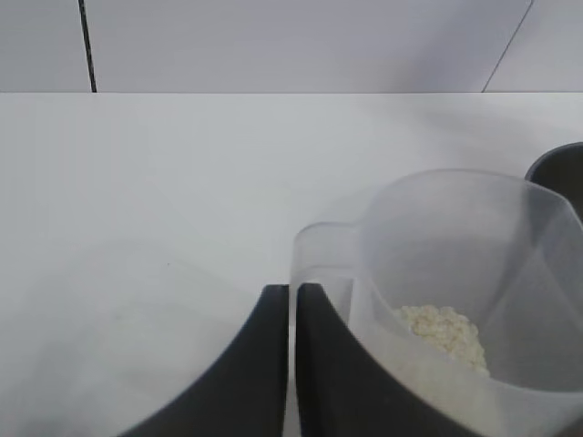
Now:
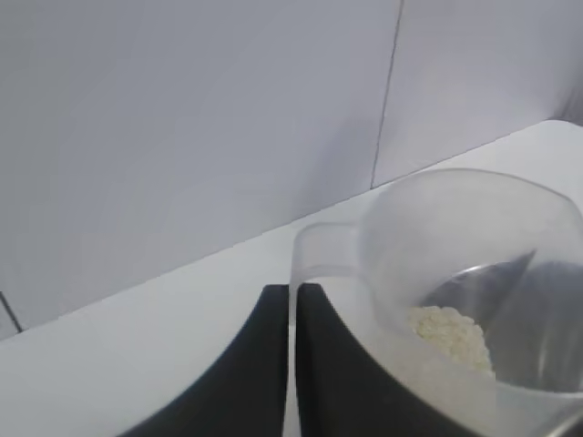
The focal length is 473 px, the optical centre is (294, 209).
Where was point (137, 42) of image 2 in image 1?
out of view
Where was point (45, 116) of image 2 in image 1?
out of view
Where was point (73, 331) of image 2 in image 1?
[144, 110]
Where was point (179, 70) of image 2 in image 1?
out of view
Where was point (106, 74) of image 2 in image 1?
out of view
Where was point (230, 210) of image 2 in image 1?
[336, 46]
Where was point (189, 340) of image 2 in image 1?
[260, 154]
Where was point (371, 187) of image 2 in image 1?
[483, 90]
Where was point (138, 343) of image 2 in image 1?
[207, 140]
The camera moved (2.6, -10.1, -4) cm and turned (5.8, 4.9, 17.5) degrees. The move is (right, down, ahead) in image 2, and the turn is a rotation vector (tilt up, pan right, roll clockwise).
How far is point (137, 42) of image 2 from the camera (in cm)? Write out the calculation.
In image 1: out of view, so can't triangulate
Depth ≈ 32.8 cm
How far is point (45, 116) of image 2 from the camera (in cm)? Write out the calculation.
In image 1: out of view, so can't triangulate
Depth ≈ 32.2 cm
